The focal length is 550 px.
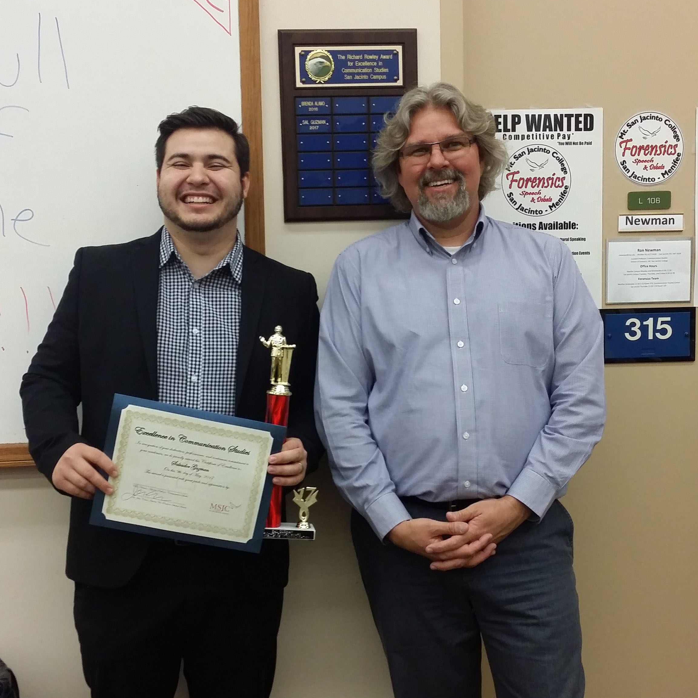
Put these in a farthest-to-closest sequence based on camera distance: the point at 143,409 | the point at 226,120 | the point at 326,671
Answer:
the point at 326,671 → the point at 226,120 → the point at 143,409

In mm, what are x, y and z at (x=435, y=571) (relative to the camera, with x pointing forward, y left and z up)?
(1138, -181, -463)

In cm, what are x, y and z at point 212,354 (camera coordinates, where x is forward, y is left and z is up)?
(115, 29, -1)

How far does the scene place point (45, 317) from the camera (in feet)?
4.43

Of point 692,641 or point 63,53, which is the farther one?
point 692,641

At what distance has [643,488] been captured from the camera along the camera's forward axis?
63.0 inches

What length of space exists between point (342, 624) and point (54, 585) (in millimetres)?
760

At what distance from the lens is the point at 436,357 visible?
1.14 metres

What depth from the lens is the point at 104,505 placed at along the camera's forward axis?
1024 millimetres

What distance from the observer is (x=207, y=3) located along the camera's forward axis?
1.31 metres

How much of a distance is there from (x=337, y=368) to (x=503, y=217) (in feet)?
2.24

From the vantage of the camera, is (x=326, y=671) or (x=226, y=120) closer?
(x=226, y=120)

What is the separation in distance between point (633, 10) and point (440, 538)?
1496 mm

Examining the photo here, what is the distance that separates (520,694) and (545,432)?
1.78 feet

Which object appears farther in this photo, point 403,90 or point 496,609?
point 403,90

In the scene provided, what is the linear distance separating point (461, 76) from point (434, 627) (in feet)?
4.29

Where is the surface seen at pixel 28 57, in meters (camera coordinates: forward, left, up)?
(1.30, 0.77, 0.70)

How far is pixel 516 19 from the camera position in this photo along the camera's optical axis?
1.49 m

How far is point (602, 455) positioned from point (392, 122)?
1100mm

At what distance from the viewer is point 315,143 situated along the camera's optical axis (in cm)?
136

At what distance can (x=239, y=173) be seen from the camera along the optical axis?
122 centimetres

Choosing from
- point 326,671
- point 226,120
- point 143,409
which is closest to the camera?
point 143,409

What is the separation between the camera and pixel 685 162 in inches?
60.3
